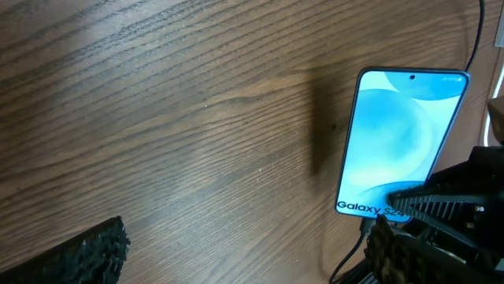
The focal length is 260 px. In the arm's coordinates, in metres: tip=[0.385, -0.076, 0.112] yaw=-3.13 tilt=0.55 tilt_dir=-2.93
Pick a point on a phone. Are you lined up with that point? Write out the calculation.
Phone: at (408, 99)
Spot straight below the gripper: (169, 138)
Error right in the picture ≈ 0.165 m
Error up in the picture ≈ 0.030 m
Picture right, in the arm's axes = (cos(yaw), sin(yaw)) = (cos(-3.13), sin(-3.13)) = (-1.000, -0.012)
Picture up, in the arm's axes = (-sin(yaw), cos(yaw)) = (0.012, -1.000)
Move = error right · picture right + error up · picture up = 0.165 · (-1.000, -0.012) + 0.030 · (0.012, -1.000) = (-0.165, -0.032) m
Goal = tip + move = (0.385, -0.076) + (-0.165, -0.032) = (0.220, -0.108) m
Distance to move = √((-0.165)² + (-0.032)²) = 0.168 m
Lined up (within 0.02 m)? 0.168 ≥ 0.02, so no
